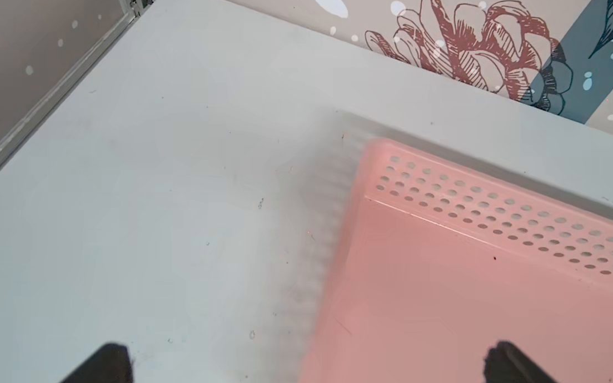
| estimated 3D distance, point (571, 48) to point (290, 328) | 42.7 centimeters |
| depth diff point (443, 130) - point (311, 308) | 10.6 centimeters |
| point (162, 173) depth | 37.4 centimeters |
| point (571, 48) z distance from camera | 42.0 centimeters |
| line length point (443, 130) to point (311, 308) | 25.1 centimeters |
| distance from camera to point (252, 254) | 35.0 centimeters |
